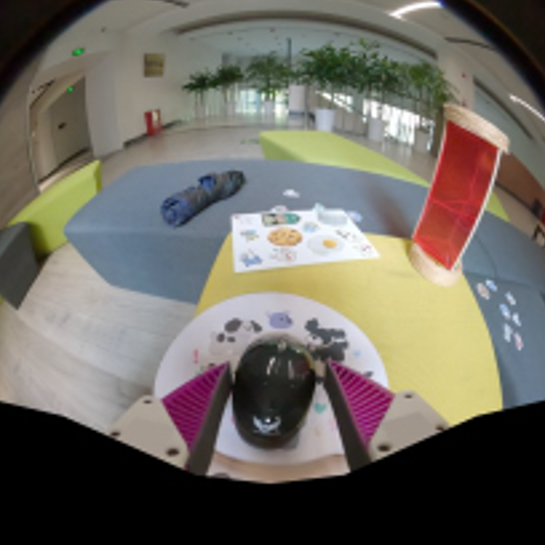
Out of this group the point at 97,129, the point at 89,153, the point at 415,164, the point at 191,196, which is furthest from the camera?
the point at 89,153

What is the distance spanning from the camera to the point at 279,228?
370 millimetres

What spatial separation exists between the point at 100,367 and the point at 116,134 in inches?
170.97

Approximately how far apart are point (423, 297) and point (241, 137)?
3.250 meters

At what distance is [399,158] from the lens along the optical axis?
2.551 meters

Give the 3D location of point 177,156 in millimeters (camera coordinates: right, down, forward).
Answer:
(-1081, -1330, 2277)

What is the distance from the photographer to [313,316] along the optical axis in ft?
0.810

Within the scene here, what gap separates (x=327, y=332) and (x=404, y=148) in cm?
446.2

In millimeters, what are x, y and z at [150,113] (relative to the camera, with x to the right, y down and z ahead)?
(-2454, -3225, 3393)

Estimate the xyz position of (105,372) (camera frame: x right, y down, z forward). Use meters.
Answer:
(-0.544, 0.328, 0.558)

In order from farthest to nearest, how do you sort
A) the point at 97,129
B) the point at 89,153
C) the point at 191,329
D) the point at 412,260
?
1. the point at 89,153
2. the point at 97,129
3. the point at 412,260
4. the point at 191,329

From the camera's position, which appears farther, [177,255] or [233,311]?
[177,255]

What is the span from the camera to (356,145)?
1.037m

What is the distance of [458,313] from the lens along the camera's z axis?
24.5 centimetres

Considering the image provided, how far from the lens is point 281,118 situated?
14.116ft

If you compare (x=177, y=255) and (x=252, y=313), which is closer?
(x=252, y=313)

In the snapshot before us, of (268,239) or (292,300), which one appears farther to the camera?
(268,239)

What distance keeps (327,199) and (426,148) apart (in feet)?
14.067

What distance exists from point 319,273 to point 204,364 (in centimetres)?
17.8

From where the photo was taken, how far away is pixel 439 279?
281 millimetres

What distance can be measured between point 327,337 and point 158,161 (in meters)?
2.729

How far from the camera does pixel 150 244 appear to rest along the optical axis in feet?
1.680

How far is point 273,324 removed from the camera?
0.784 ft
